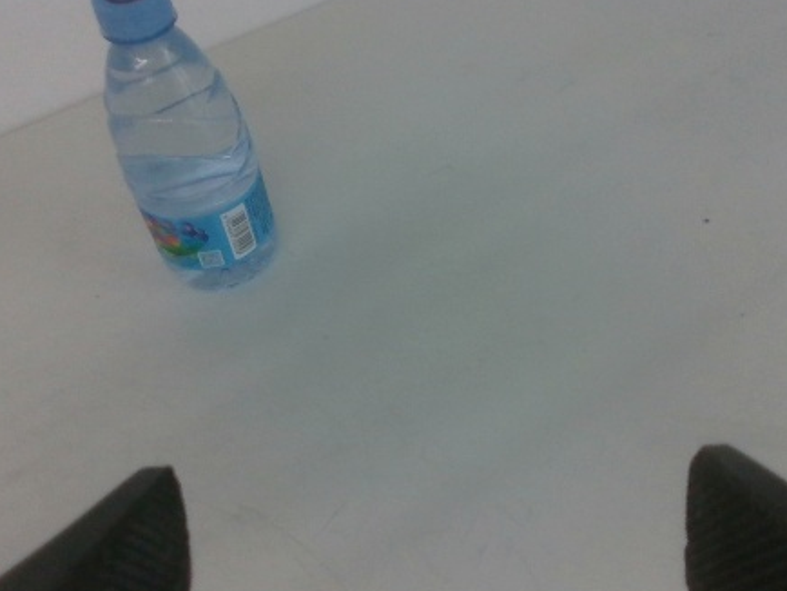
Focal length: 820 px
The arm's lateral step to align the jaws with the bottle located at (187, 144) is 11.2 cm left.
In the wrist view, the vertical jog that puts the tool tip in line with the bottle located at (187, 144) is 0.5 cm up.
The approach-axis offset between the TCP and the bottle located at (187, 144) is 28.9 cm.
